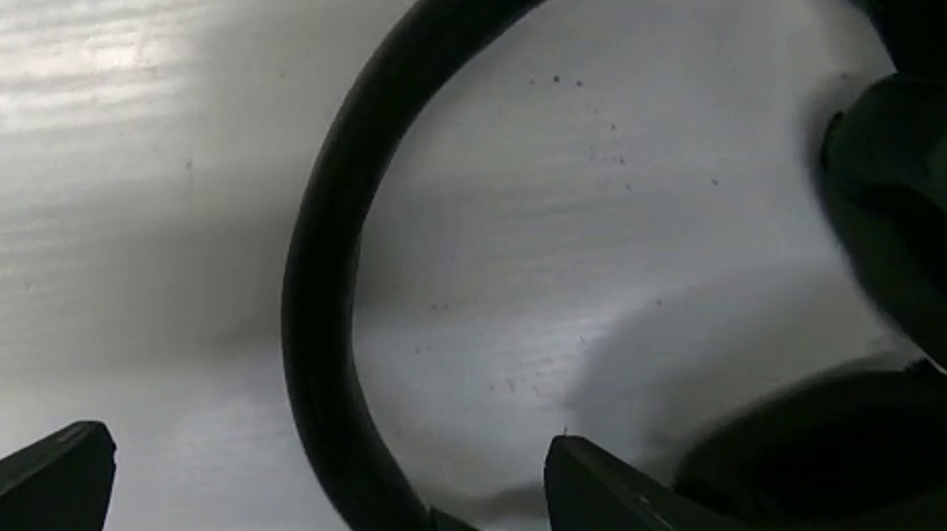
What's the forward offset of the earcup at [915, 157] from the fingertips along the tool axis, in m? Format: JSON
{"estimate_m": 0.049}

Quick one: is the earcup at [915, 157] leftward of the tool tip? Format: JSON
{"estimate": false}

